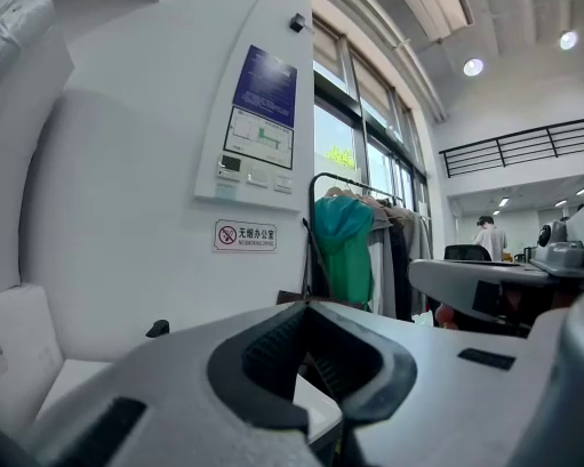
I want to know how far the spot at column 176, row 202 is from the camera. roughly 50.4 cm
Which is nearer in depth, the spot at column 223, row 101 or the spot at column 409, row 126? the spot at column 223, row 101
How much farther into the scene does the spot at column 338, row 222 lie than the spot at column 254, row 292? roughly 12.4 cm
